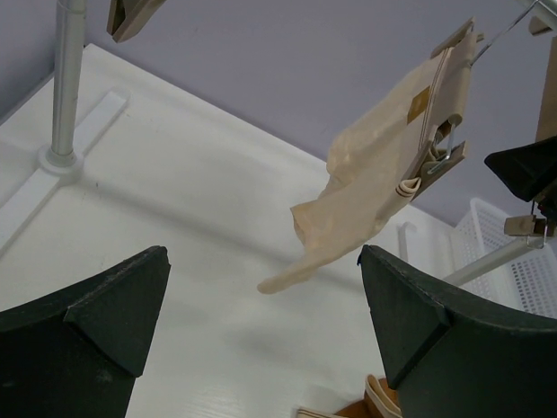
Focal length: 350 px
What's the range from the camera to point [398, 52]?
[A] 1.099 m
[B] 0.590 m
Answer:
[B] 0.590 m
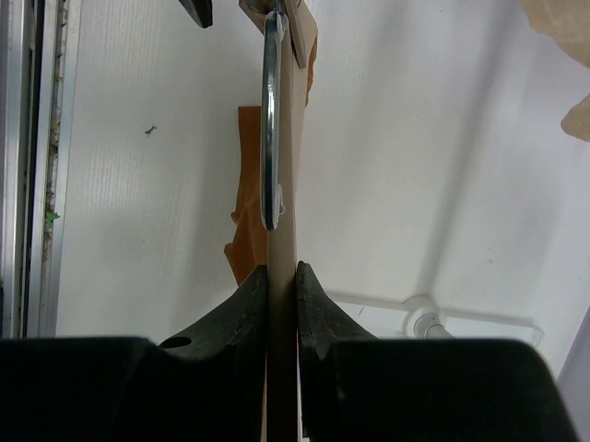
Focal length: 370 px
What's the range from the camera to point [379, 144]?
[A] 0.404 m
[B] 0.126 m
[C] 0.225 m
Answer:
[A] 0.404 m
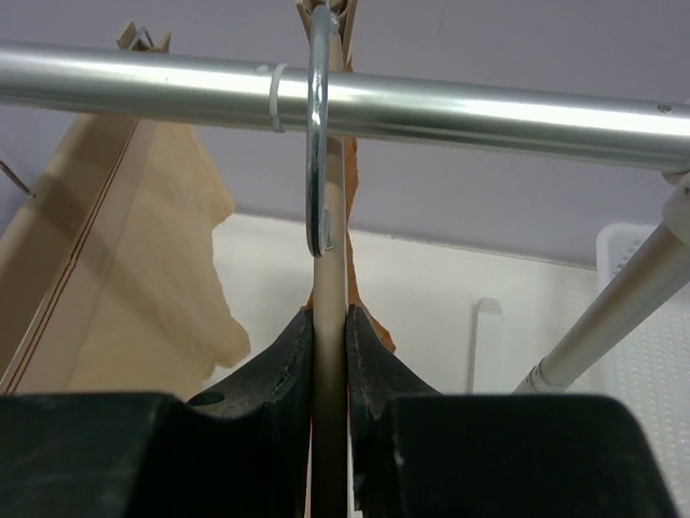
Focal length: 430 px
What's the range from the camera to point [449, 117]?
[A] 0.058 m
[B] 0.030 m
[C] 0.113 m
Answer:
[C] 0.113 m
